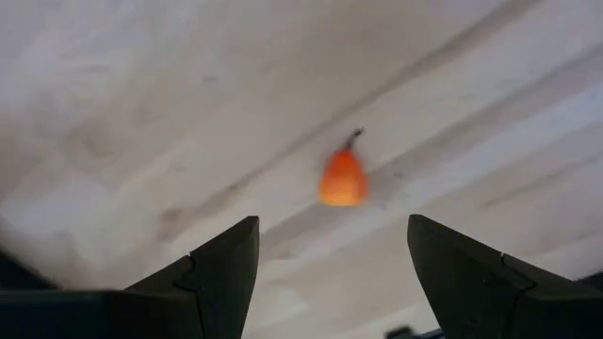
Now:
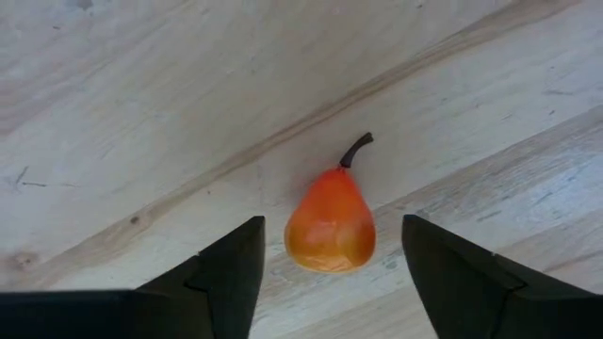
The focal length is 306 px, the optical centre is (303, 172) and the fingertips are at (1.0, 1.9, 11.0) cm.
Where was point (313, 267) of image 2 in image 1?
[333, 204]
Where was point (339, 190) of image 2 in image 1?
[346, 160]
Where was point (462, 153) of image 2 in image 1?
[417, 133]
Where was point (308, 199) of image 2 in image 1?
[329, 167]
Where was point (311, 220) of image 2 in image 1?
[331, 179]
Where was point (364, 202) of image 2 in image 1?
[361, 168]
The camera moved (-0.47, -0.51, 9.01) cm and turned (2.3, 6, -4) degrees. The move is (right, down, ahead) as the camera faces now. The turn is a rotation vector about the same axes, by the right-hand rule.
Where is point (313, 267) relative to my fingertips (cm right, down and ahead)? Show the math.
In image 1: (333, 204)
Lens distortion: small
Corrected for the turn = (333, 204) rotated by (-2.3, -6, 4) degrees = (298, 217)
Parallax in y = 217 - 267 = -50 px
Pixels from centre = 217 - 172 = 45 px
Depth = (focal length * move down - pixels from centre * move ahead) / parallax = (306 * (-0.51) - 45 * 9.01) / (-50) = (-156.06 - 405.45) / (-50) = -561.51 / (-50) = 11.2 cm
Right of the camera = (x - centre x) * depth / focal length = (313 - 303) * 11.2 / 306 = 0.4 cm
Down from the camera = (y - centre y) * depth / focal length = (267 - 172) * 11.2 / 306 = 3.5 cm
From the fingertips = (right, down, depth) - fingertips = (0.4, 3.5, 11.2) - (1.0, 1.9, 11.0) = (-0.6, 1.6, 0.2) cm
Is that point where the fingertips would close? maybe
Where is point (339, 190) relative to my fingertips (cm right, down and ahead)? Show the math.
In image 1: (346, 160)
Lens distortion: small
Corrected for the turn = (346, 160) rotated by (-2.3, -6, 4) degrees = (314, 174)
Parallax in x = 314 - 339 = -25 px
Pixels from centre = 314 - 303 = 11 px
Depth = (focal length * move right - pixels from centre * move ahead) / parallax = (306 * (-0.47) - 11 * 9.01) / (-25) = (-143.82 - 99.11) / (-25) = -242.93 / (-25) = 9.7 cm
Right of the camera = (x - centre x) * depth / focal length = (339 - 303) * 9.7 / 306 = 1.1 cm
Down from the camera = (y - centre y) * depth / focal length = (190 - 172) * 9.7 / 306 = 0.6 cm
From the fingertips = (right, down, depth) - fingertips = (1.1, 0.6, 9.7) - (1.0, 1.9, 11.0) = (0.1, -1.3, -1.3) cm
Is that point where the fingertips would close? maybe
